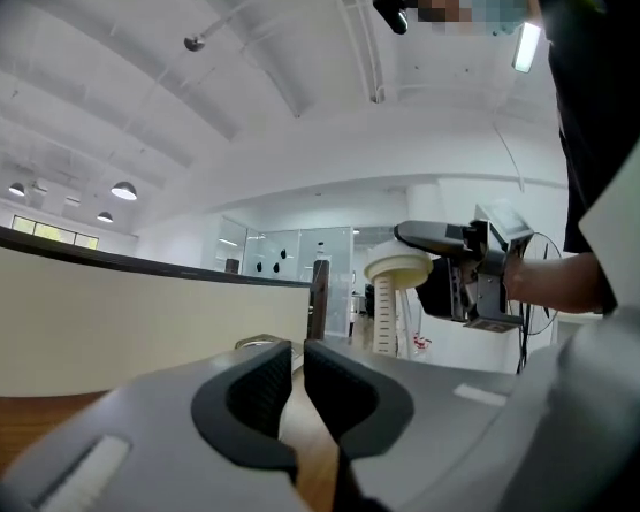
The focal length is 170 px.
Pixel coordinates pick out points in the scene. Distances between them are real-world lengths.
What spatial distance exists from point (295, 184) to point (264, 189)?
49.9cm

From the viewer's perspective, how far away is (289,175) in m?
2.17

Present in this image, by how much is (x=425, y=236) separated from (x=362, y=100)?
2946mm

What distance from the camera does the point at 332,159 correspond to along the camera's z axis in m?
2.01

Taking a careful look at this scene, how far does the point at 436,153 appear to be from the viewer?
1622mm

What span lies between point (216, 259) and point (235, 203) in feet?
5.33

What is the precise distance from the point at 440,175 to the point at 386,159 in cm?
61.1

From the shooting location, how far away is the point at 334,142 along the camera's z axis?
6.741 ft

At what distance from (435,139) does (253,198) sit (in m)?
2.50

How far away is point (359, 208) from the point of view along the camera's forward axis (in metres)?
3.85

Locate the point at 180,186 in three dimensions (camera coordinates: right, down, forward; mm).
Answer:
(-3340, -1709, 3269)

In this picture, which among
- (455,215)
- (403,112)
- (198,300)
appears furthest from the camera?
(403,112)

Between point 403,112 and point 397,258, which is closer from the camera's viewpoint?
point 397,258

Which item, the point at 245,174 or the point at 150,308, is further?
the point at 245,174

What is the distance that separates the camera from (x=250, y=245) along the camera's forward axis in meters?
4.33

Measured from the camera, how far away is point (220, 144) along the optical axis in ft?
9.43

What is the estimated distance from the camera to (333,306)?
3.70 meters

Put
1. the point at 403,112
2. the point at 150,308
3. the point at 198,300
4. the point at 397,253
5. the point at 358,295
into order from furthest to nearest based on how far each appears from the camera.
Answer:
the point at 358,295 → the point at 403,112 → the point at 198,300 → the point at 150,308 → the point at 397,253

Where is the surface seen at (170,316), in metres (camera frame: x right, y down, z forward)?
(-0.375, 0.158, 0.336)

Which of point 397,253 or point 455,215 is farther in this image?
point 455,215

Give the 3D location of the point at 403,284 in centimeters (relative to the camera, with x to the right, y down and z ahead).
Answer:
(11.2, 3.8, 22.3)

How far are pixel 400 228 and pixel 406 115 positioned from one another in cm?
264.9

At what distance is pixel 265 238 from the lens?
15.129ft
